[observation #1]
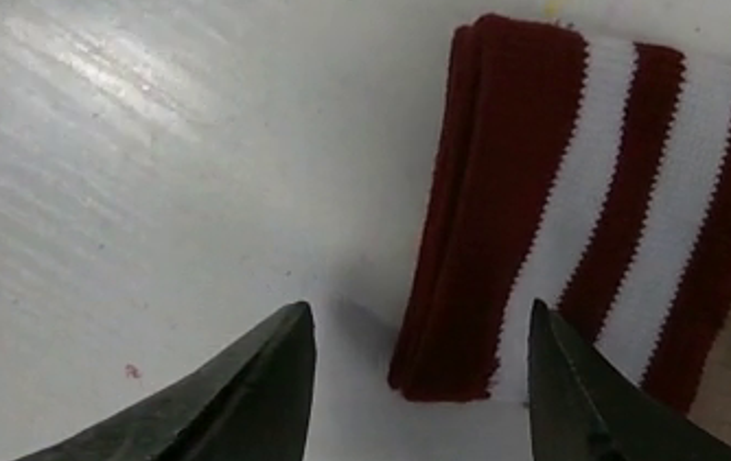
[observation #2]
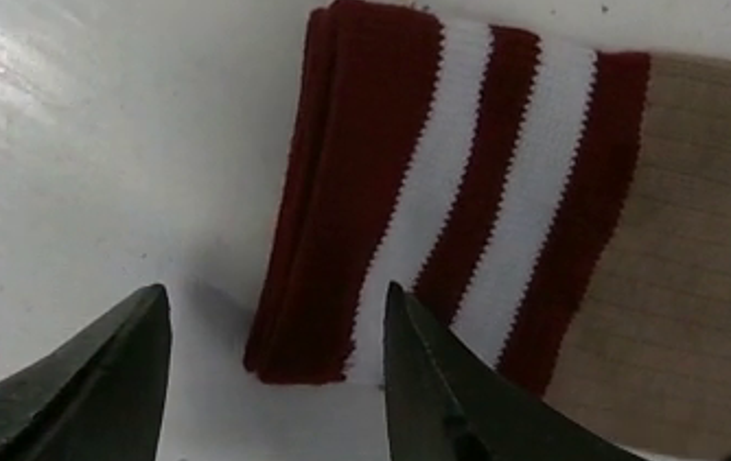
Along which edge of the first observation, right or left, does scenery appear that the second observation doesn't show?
left
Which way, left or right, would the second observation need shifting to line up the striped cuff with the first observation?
right
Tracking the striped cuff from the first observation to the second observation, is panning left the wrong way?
no
